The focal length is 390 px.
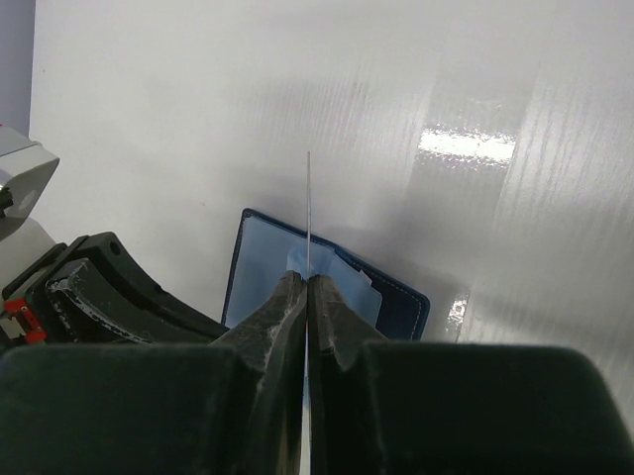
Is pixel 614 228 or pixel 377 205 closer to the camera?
pixel 614 228

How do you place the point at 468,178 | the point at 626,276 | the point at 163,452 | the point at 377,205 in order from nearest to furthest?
1. the point at 163,452
2. the point at 626,276
3. the point at 468,178
4. the point at 377,205

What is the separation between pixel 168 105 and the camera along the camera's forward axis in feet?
1.110

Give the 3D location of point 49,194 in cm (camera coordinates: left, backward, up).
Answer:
(33.1, -48.0, 5.0)

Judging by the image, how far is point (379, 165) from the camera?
0.229m

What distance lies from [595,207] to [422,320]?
98mm

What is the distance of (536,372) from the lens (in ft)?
0.105

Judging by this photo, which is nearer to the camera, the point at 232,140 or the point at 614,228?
the point at 614,228

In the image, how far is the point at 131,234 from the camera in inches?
14.97

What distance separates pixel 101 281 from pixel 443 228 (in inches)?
6.76

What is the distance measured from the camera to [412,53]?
0.704 ft

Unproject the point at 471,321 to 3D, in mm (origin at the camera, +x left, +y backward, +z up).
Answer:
(-83, -204, -46)

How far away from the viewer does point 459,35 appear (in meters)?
0.200

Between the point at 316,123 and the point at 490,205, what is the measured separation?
11.9 cm

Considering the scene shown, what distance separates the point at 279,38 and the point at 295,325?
23.5cm

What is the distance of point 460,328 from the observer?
20.8 centimetres

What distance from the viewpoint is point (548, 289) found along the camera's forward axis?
0.184m

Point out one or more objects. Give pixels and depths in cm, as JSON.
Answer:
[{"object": "holder", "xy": [260, 260], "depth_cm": 28.5}]
